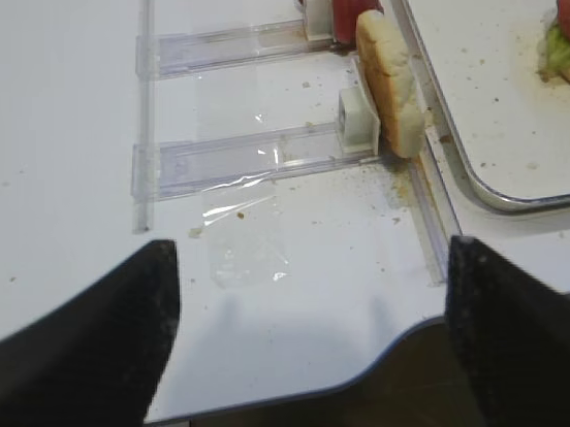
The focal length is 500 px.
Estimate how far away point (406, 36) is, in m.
0.378
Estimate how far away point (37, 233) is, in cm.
30.2
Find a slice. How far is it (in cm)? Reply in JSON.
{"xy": [381, 44], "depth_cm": 25.6}
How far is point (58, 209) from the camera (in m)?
0.310
